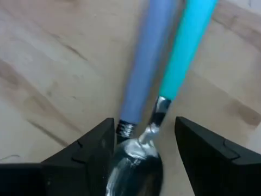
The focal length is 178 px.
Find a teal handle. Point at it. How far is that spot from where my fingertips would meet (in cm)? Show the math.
Where the fingertips would meet: at (150, 128), depth: about 10.9 cm
Teal handle: at (187, 49), depth: about 9.7 cm
Forward = object depth - fingertip depth = 9.7 - 10.9 = -1.2 cm
Right of the fingertips: about 1.9 cm
Down from the fingertips: about -4.5 cm
Straight-line distance = sqrt(forward^2 + right^2 + down^2) = sqrt((-1.2)^2 + 1.9^2 + (-4.5)^2) = 5.0 cm
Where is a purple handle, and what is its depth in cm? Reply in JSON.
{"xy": [143, 65], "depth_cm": 11.2}
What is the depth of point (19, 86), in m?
0.127
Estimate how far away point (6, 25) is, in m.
0.129
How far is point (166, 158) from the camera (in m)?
0.115
